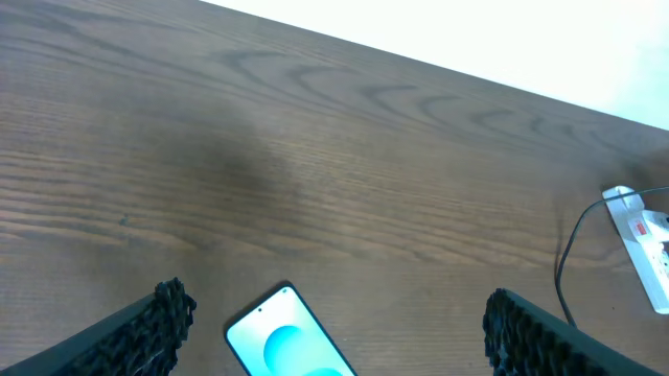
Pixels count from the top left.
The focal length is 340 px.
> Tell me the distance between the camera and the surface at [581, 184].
approximately 590 millimeters
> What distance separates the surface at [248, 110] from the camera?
approximately 415 millimeters
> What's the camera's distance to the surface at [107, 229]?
approximately 304 millimeters
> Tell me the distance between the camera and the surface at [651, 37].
approximately 569 millimeters
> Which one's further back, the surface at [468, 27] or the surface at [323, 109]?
the surface at [468, 27]
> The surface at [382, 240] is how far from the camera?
approximately 398 millimeters
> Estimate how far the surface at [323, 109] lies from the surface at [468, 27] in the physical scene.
approximately 280 millimeters
